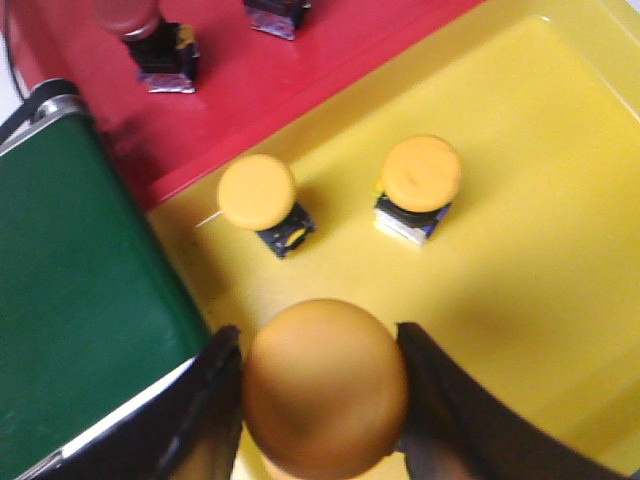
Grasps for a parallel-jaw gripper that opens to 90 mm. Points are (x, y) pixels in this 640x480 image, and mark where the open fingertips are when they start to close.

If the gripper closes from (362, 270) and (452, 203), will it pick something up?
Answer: No

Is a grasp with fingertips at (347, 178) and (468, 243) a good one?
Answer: Yes

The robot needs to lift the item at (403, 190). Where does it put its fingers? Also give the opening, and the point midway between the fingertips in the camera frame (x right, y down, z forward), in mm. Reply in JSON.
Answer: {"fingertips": [[361, 178], [472, 206]], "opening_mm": 59, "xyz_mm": [52, -19, 259]}

